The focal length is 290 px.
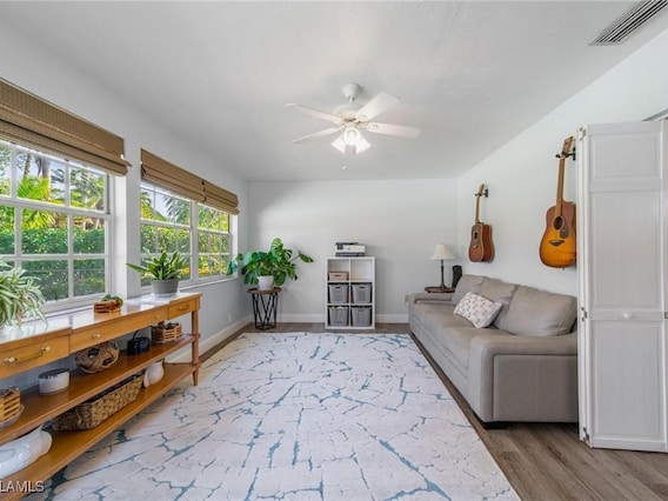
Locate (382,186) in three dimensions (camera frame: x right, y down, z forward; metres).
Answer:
(0.85, -1.10, 4.96)

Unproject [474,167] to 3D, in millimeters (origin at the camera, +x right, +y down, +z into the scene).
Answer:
(2066, -1215, 4199)

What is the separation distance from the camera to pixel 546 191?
2.63 meters

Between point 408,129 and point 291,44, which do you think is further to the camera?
point 408,129

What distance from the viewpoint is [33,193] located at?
6.33ft

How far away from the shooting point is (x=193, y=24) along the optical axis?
62.5 inches

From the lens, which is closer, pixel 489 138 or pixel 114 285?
pixel 114 285

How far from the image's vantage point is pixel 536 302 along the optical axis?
2.41 m

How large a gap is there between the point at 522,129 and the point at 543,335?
2052 mm

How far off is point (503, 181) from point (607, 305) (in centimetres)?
203

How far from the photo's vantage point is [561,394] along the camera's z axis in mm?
1911

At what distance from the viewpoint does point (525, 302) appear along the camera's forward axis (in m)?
2.55

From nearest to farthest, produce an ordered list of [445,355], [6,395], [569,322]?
[6,395]
[569,322]
[445,355]

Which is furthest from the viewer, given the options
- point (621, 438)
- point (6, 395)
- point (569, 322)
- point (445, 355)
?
point (445, 355)

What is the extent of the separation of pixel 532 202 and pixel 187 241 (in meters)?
3.84

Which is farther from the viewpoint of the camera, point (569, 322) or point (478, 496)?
point (569, 322)

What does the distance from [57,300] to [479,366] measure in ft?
9.74

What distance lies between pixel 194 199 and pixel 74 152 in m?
1.43

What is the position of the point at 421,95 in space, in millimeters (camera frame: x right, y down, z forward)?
(696, -1223, 2275)

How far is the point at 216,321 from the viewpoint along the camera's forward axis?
3.96 m

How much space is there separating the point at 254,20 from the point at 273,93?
0.70 m

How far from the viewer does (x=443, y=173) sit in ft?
15.0

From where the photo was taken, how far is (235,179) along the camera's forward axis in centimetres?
460
